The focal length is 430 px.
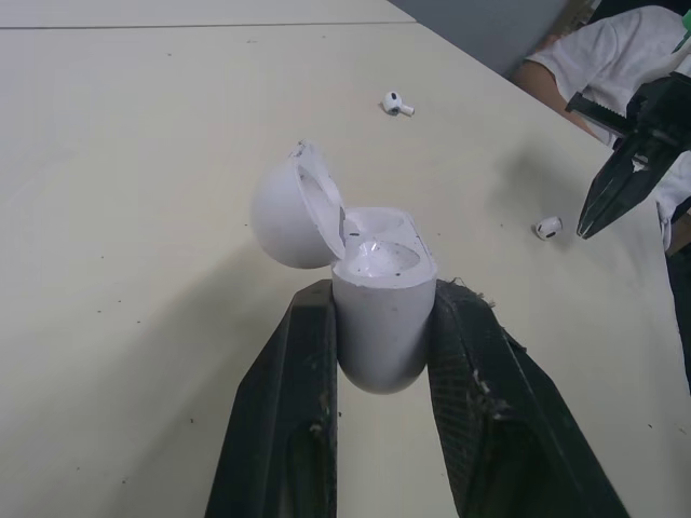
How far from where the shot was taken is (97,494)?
0.105m

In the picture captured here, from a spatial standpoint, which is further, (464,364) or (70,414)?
(70,414)

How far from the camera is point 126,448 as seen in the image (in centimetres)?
11.4

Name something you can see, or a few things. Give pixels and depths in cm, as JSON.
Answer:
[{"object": "case", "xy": [377, 325], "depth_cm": 7.8}]

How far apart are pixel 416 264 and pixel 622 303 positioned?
0.855ft

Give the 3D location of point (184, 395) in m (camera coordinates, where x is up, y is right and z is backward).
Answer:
(-0.041, -0.050, -0.130)

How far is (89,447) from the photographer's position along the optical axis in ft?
0.365

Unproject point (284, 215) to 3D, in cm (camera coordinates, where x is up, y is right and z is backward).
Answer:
(0.8, -1.2, -7.9)

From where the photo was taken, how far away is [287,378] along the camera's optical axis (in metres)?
0.065

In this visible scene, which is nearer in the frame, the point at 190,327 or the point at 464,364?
the point at 464,364

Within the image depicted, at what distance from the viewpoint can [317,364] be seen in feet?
0.215

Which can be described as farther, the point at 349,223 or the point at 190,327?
the point at 190,327

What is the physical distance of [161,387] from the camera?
0.420 ft

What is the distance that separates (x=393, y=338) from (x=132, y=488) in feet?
0.273

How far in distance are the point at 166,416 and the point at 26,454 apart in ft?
0.108

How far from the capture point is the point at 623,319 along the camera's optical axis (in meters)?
0.266

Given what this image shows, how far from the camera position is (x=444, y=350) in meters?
0.075

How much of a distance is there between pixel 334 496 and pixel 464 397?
0.085ft
